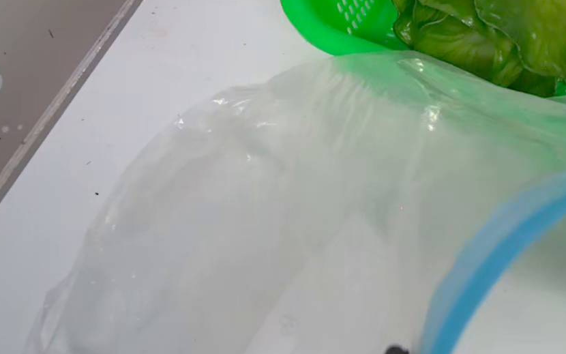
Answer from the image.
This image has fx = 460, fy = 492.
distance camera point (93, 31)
51.5 cm
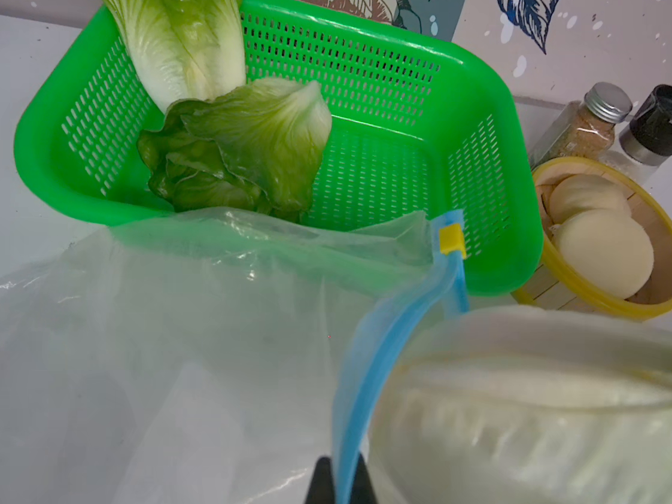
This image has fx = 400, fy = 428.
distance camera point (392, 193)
42.6 cm
